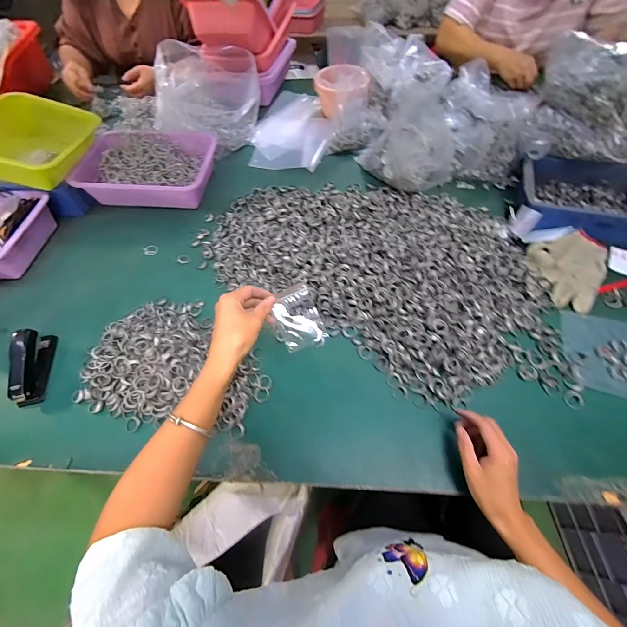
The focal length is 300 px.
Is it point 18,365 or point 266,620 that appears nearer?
point 266,620

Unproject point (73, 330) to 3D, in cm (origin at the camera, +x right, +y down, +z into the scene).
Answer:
(-45.7, 3.2, 58.0)

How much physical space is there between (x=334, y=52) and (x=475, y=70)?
37.2 cm

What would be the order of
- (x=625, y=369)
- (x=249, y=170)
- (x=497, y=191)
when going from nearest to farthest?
(x=625, y=369) → (x=497, y=191) → (x=249, y=170)

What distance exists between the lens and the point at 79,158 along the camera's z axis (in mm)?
710

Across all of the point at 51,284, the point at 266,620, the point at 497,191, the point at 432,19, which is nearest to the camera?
the point at 266,620

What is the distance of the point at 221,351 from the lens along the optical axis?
1.154ft

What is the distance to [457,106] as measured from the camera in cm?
76.3

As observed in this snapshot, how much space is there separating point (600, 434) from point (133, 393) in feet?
2.299

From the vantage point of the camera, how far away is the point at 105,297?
2.024ft

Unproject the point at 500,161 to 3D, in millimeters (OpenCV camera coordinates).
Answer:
(439, -356, 716)

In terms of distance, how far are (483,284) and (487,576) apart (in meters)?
0.447

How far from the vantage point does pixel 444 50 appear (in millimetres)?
1034

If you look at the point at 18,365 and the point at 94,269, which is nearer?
the point at 18,365

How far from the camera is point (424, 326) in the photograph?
1.745 feet

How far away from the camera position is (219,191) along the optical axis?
77.0 cm

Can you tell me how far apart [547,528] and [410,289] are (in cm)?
104.2

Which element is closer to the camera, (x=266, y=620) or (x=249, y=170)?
(x=266, y=620)

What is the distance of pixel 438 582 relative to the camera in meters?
0.236

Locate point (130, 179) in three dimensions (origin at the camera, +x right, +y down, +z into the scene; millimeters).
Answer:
(-419, -306, 696)

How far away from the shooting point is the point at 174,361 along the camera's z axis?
48.3cm

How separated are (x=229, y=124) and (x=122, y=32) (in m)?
0.603

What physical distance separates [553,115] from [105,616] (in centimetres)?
104.6
